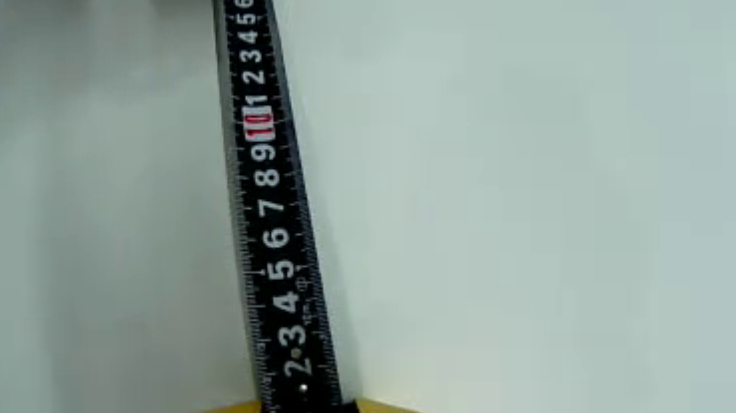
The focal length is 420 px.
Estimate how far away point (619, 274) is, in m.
0.132
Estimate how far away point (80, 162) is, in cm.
15.7
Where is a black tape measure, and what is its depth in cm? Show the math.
Position in the image: (288, 320)
Opposite edges: (234, 211), (305, 198)
Apparent size = √((305 − 234)² + (211 − 198)²) = 72 px
Real size ≈ 2.2 cm
Distance = focal length × real size / apparent size = 420 × 2.2 / 72 = 12.8 cm
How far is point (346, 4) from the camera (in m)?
0.168
